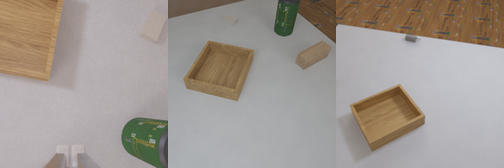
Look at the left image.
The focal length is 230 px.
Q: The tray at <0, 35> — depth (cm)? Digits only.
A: 35.7
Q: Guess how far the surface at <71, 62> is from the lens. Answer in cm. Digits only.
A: 38.1
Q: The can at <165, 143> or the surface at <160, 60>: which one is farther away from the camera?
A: surface at <160, 60>
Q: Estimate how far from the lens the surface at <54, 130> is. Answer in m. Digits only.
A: 0.365
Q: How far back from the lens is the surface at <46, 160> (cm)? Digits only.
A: 35.9
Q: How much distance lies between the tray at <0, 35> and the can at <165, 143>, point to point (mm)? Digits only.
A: 281
